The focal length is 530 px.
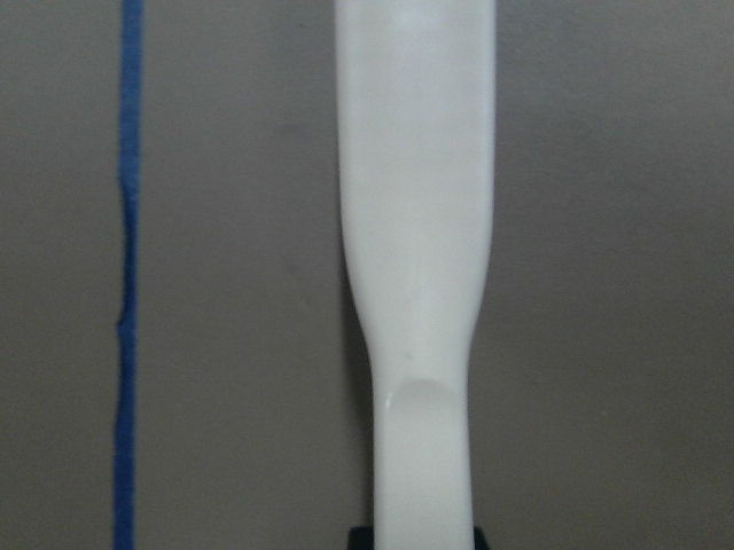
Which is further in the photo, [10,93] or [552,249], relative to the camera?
[10,93]

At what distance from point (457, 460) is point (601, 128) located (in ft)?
0.488

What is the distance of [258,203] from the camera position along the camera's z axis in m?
0.232

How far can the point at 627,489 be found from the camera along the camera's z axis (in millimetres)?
226

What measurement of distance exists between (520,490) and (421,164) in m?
0.152

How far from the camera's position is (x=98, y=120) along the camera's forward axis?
239 mm

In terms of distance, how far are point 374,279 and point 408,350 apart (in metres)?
0.025

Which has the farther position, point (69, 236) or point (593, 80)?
point (69, 236)

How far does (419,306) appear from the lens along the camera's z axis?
167 mm

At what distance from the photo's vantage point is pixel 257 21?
229 mm

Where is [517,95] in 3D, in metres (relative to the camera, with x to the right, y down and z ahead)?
(0.063, -0.075, 0.223)

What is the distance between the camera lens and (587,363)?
226 millimetres

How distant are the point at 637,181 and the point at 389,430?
14.8 centimetres

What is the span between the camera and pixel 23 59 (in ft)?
0.801

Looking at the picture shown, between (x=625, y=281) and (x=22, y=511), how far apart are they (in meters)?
0.289

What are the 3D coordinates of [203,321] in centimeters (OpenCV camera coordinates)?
(-7.3, 2.1, 23.6)

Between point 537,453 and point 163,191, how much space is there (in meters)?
0.200

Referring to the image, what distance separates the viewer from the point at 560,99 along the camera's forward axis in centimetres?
22.2

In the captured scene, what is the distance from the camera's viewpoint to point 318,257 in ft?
0.754

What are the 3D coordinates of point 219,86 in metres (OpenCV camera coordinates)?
(-0.065, -0.082, 0.232)
